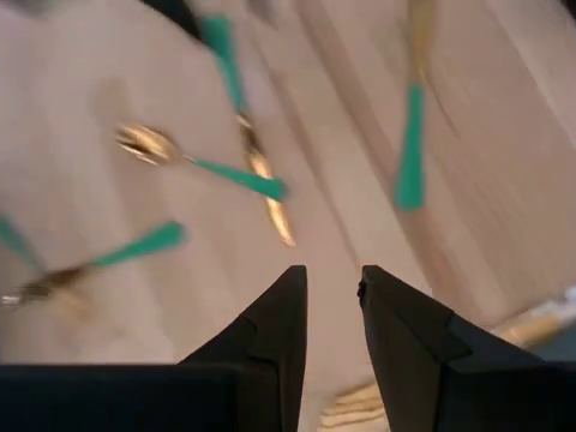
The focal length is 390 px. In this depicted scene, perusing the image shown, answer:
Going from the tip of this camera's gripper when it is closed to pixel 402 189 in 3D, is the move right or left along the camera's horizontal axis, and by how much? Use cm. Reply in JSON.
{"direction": "right", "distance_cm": 7.9}

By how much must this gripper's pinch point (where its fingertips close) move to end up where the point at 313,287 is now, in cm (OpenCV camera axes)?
(0.8, 3.9, 21.5)

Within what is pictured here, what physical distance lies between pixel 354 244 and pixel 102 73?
30.9 cm

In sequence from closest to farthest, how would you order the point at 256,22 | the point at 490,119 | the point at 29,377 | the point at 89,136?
1. the point at 29,377
2. the point at 490,119
3. the point at 256,22
4. the point at 89,136

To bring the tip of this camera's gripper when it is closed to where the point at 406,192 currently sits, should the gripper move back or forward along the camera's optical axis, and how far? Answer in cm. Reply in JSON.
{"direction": "forward", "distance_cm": 20.0}

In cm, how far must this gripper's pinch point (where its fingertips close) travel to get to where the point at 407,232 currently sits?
21.4

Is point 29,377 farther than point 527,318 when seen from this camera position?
No

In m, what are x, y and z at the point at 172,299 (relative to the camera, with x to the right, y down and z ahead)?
(-0.106, 0.077, 0.360)

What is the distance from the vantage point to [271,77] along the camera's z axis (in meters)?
0.351

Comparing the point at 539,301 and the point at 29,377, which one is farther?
the point at 539,301

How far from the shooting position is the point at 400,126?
31.6cm

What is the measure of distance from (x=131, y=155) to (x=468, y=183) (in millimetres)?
308

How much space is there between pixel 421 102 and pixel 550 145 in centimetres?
10.1

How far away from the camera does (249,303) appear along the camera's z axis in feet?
1.112

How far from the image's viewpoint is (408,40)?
0.320 m

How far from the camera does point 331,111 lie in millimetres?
333

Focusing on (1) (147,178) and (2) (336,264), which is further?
(1) (147,178)

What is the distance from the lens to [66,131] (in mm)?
410

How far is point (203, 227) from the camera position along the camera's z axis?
0.357 m

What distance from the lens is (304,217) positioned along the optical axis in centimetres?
33.2

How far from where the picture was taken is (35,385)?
0.036 meters

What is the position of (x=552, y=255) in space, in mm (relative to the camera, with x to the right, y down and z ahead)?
(194, 29, 277)

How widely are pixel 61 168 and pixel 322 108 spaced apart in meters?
0.276

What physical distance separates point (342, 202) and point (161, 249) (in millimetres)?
174

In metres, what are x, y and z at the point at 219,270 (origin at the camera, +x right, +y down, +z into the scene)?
(-0.061, 0.049, 0.349)

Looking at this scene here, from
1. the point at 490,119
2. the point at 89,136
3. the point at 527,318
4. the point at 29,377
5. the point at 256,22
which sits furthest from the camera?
the point at 89,136

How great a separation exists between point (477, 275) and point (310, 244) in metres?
0.132
